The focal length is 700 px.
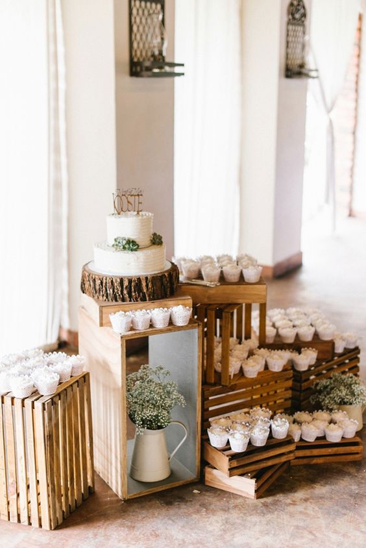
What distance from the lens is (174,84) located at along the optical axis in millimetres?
5102

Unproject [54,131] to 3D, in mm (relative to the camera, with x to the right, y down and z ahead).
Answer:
(-781, -864, 4250)

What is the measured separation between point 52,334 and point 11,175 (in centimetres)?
110

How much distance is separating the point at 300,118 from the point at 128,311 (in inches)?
163

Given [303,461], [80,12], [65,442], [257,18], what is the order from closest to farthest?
[65,442] < [303,461] < [80,12] < [257,18]

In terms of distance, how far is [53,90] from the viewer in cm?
418

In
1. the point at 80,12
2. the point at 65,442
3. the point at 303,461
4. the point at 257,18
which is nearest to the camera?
the point at 65,442

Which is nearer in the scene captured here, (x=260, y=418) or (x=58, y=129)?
(x=260, y=418)

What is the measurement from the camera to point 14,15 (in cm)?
385

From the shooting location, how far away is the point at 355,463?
3.27 metres

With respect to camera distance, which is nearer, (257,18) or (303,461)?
(303,461)

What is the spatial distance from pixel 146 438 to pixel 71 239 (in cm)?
180

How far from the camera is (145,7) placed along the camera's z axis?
165 inches

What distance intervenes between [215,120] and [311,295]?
1.66 metres

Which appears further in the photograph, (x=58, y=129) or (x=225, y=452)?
(x=58, y=129)

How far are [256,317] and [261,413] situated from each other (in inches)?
47.3

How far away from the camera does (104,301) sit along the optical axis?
9.56 feet

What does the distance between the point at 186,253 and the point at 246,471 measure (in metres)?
2.82

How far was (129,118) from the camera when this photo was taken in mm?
4211

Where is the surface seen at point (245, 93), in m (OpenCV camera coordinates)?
(0.55, -1.57, 6.10)

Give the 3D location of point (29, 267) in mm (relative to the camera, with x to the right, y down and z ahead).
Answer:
(-929, -37, 4242)

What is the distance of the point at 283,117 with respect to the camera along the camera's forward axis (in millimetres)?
6160

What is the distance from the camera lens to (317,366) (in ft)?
12.6
